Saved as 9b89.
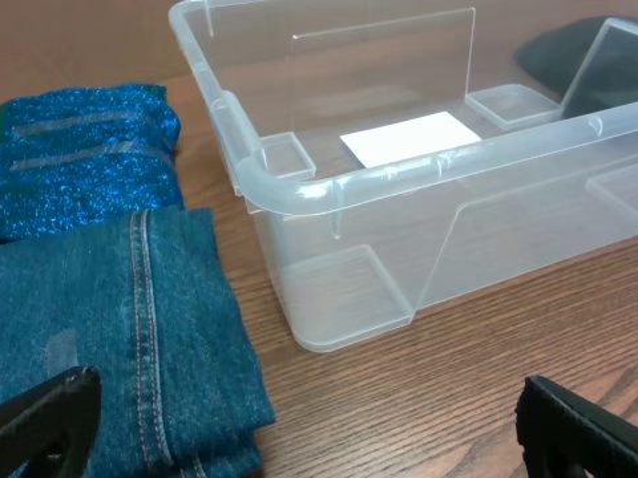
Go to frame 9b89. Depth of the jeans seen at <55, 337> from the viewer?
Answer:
20.2 cm.
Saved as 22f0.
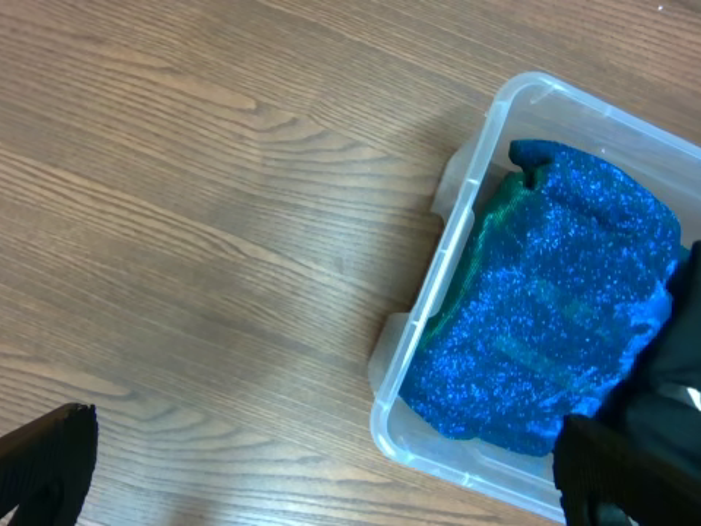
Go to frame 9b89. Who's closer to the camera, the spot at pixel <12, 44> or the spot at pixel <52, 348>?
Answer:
The spot at pixel <52, 348>.
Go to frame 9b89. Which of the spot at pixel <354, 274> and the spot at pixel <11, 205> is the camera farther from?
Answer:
The spot at pixel <11, 205>.
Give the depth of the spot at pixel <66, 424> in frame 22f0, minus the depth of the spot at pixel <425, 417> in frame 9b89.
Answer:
-15.0 cm.
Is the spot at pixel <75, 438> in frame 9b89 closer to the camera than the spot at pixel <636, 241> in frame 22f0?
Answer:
Yes.
